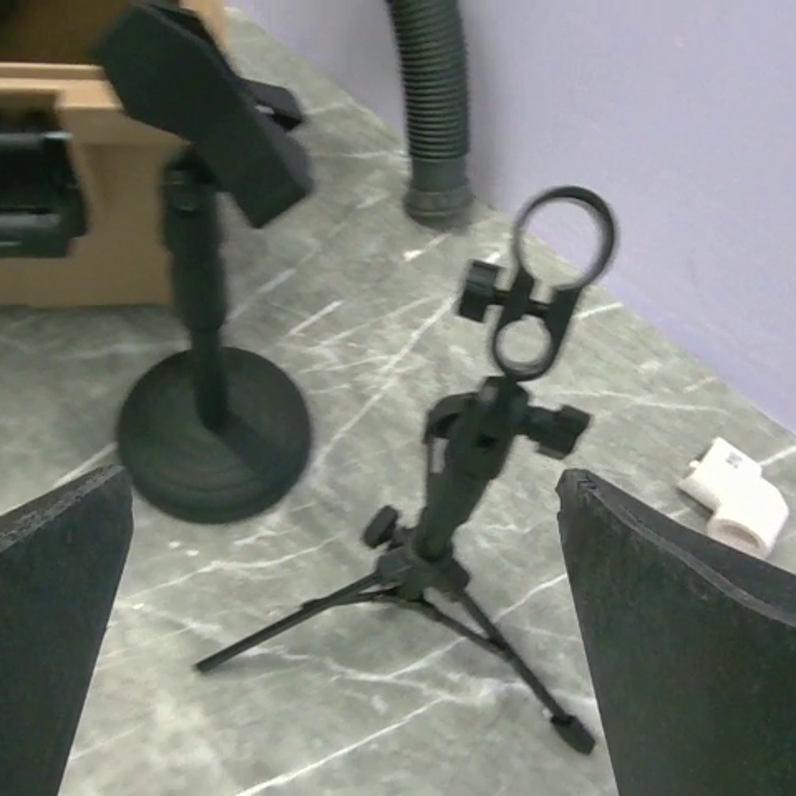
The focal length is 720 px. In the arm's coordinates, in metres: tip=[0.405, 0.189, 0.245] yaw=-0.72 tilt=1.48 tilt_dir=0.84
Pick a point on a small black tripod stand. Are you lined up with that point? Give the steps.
Small black tripod stand: pixel (476, 422)
Spot straight below the gripper: (295, 713)
Offset right in the picture ~ 0.045 m
Offset up in the picture ~ 0.050 m
Picture right, in the arm's axes = (cos(yaw), sin(yaw)) = (cos(-0.72), sin(-0.72)) = (0.752, -0.659)
Picture up, in the arm's axes = (-sin(yaw), cos(yaw)) = (0.659, 0.752)
Move = offset right * picture right + offset up * picture up = 0.045 * (0.752, -0.659) + 0.050 * (0.659, 0.752) = (0.067, 0.008) m
Goal = tip + move = (0.405, 0.189) + (0.067, 0.008) = (0.472, 0.197) m
Distance to move = sqrt(0.067**2 + 0.008**2) = 0.067 m
Lined up (within 0.02 m)? 0.067 >= 0.02, so no
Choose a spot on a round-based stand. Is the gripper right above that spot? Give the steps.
Round-based stand: pixel (213, 476)
Spot straight below the gripper: (295, 713)
Offset right in the picture ~ -0.051 m
Offset up in the picture ~ 0.115 m
Picture right, in the arm's axes = (cos(yaw), sin(yaw)) = (cos(-0.72), sin(-0.72)) = (0.752, -0.659)
Picture up, in the arm's axes = (-sin(yaw), cos(yaw)) = (0.659, 0.752)
Move = offset right * picture right + offset up * picture up = -0.051 * (0.752, -0.659) + 0.115 * (0.659, 0.752) = (0.037, 0.120) m
Goal = tip + move = (0.405, 0.189) + (0.037, 0.120) = (0.442, 0.309) m
Distance to move = sqrt(0.037**2 + 0.120**2) = 0.126 m
Lined up (within 0.02 m)? 0.126 >= 0.02, so no
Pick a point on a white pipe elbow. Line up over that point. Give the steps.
White pipe elbow: pixel (725, 481)
Spot straight below the gripper: (295, 713)
Offset right in the picture ~ 0.235 m
Offset up in the picture ~ 0.122 m
Picture right, in the arm's axes = (cos(yaw), sin(yaw)) = (cos(-0.72), sin(-0.72)) = (0.752, -0.659)
Picture up, in the arm's axes = (-sin(yaw), cos(yaw)) = (0.659, 0.752)
Move = offset right * picture right + offset up * picture up = 0.235 * (0.752, -0.659) + 0.122 * (0.659, 0.752) = (0.257, -0.063) m
Goal = tip + move = (0.405, 0.189) + (0.257, -0.063) = (0.662, 0.126) m
Distance to move = sqrt(0.257**2 + (-0.063)**2) = 0.265 m
Lined up to begin with (within 0.02 m)? 0.265 >= 0.02, so no
